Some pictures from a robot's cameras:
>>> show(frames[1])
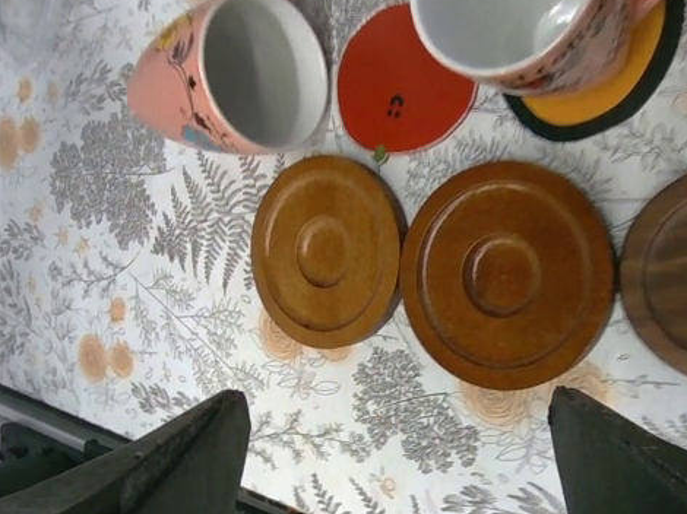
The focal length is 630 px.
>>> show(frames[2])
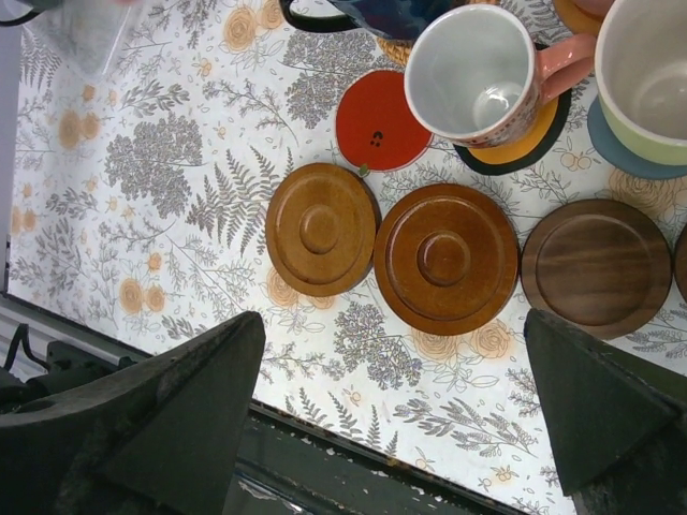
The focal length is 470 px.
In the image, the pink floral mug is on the right.
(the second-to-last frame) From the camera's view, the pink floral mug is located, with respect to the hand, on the left.
